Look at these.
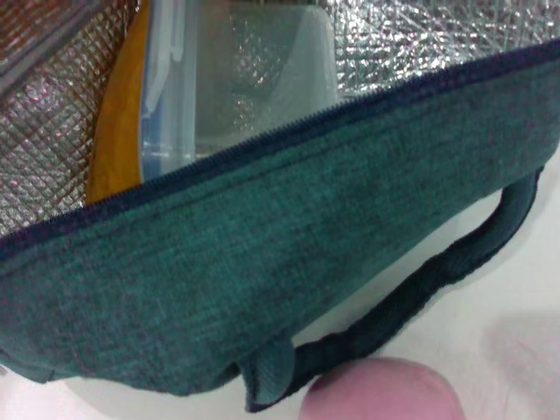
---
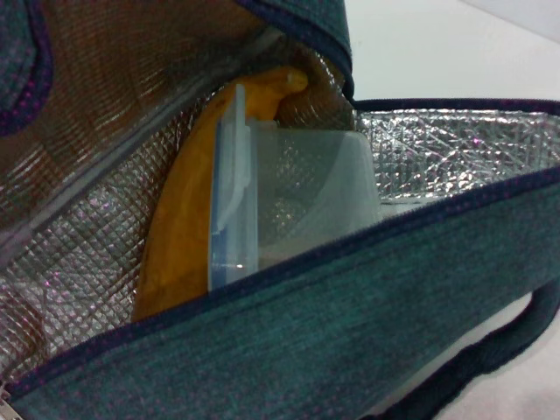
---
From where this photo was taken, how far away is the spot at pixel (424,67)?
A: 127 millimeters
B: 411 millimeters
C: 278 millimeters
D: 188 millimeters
B
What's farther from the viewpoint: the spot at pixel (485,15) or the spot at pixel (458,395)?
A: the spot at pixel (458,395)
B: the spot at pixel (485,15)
B
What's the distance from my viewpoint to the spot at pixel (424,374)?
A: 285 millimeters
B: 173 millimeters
A
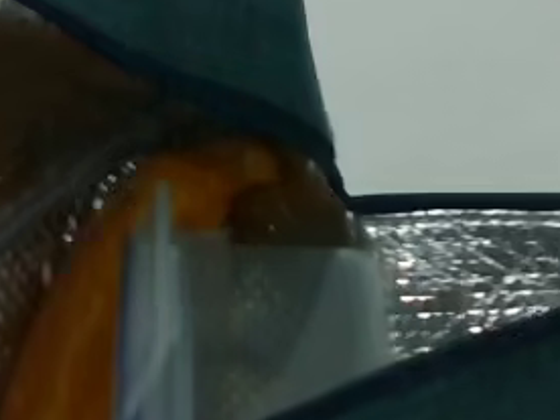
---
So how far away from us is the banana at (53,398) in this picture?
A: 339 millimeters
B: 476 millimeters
A
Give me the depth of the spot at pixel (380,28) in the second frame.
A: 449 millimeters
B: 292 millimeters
A
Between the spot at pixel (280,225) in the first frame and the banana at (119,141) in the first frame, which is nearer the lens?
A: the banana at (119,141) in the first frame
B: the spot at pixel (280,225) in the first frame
B
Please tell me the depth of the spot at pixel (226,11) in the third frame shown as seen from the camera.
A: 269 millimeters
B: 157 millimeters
A
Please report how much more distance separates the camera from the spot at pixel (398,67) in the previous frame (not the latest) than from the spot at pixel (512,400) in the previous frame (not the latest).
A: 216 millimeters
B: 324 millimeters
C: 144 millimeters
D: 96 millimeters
C
